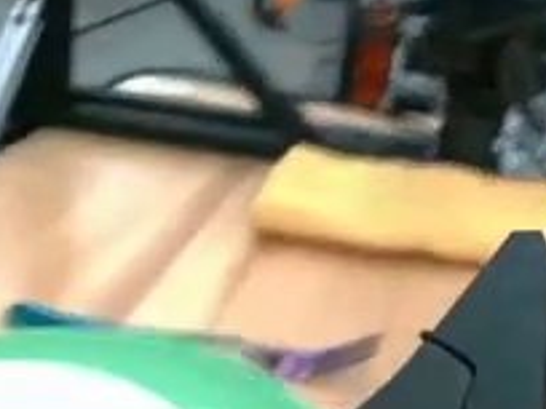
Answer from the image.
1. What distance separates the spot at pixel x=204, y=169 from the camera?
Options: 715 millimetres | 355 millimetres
715 millimetres
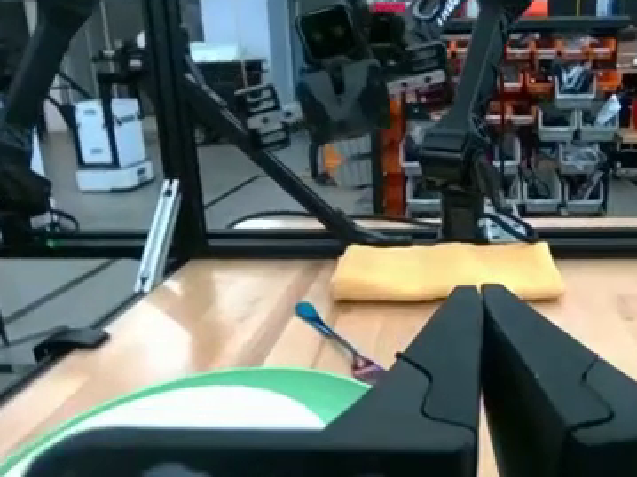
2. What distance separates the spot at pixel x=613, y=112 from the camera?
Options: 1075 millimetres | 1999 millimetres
1999 millimetres
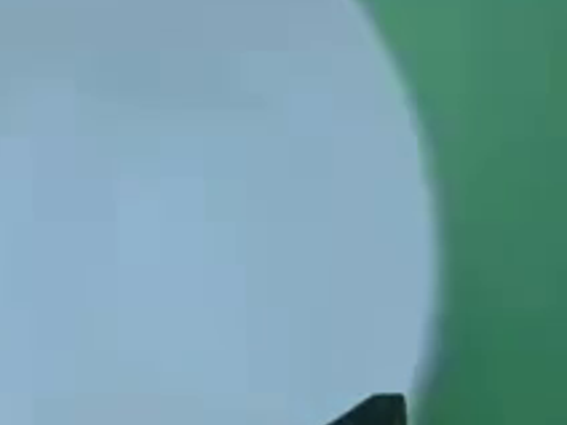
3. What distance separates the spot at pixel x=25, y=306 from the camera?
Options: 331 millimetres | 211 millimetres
211 millimetres
